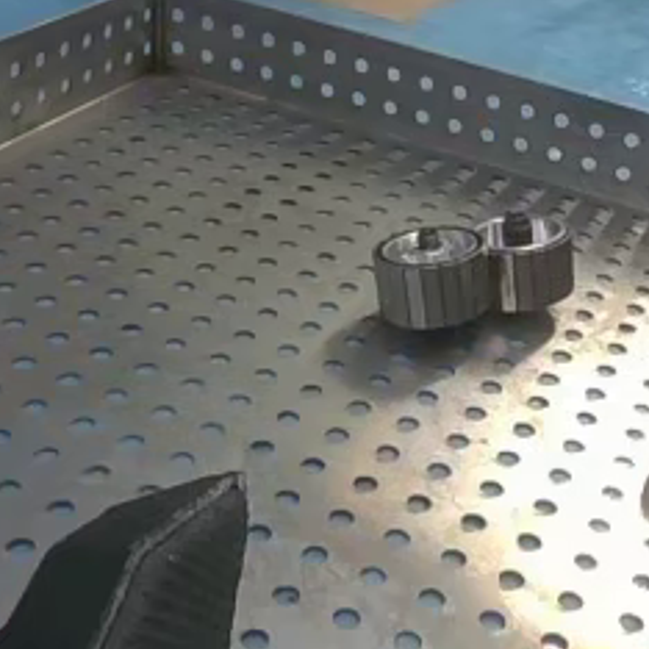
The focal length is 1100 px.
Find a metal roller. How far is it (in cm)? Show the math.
Location: (434, 284)
Opposite edges: (375, 277), (489, 277)
Apparent size = 489 − 375 = 114 px
True size ≈ 3.4 cm
Depth = focal length × true size ÷ apparent size = 1100 × 3.4 ÷ 114 = 32.8 cm
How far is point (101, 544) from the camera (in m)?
0.08
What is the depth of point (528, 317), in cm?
35.2
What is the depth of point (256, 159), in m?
0.42
